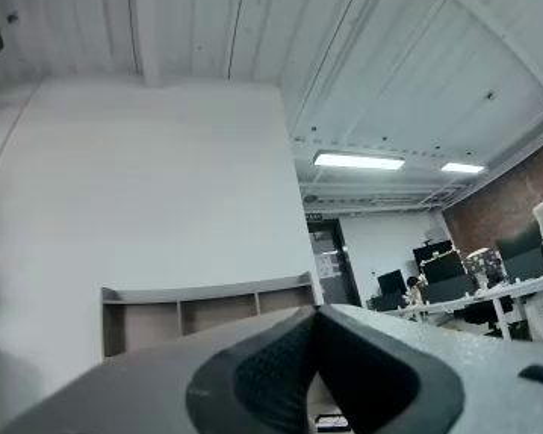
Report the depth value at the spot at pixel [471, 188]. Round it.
169 in
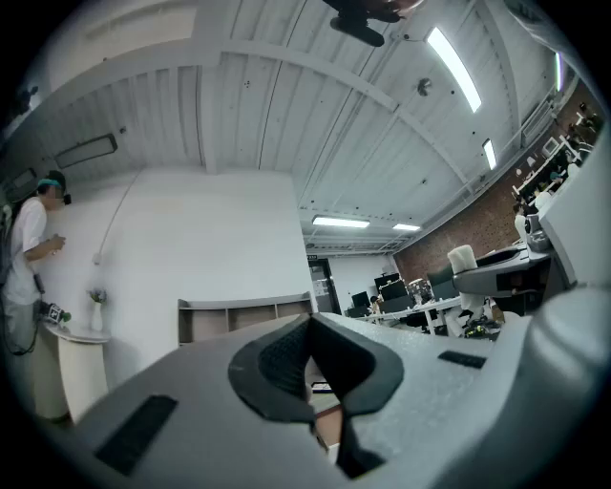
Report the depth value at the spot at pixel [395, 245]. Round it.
213 in
